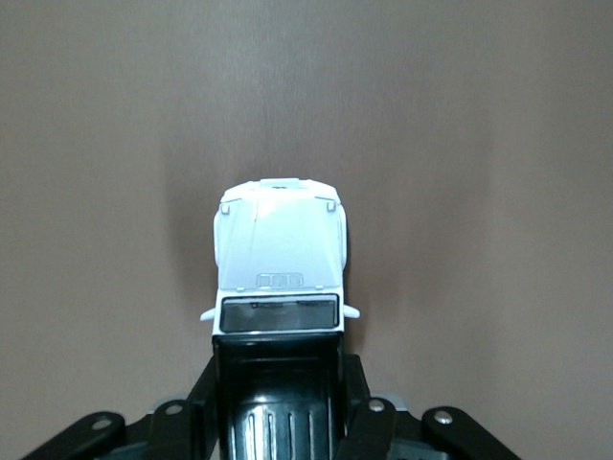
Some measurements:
what's the real distance the spot at x=242, y=73 to the spot at x=526, y=424
I need it in millimetres. -> 207 mm.
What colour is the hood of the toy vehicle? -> The hood of the toy vehicle is white.
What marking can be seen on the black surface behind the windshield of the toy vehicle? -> Parallel raised ridges
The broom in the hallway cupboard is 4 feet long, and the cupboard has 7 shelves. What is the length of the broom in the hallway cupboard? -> The broom in the hallway cupboard is 4 feet long.
Estimate the distance that separates the spot at x=312, y=128 and the jeep at x=279, y=253. I need it in millimetres. -> 60 mm.
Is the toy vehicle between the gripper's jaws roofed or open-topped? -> Open-topped
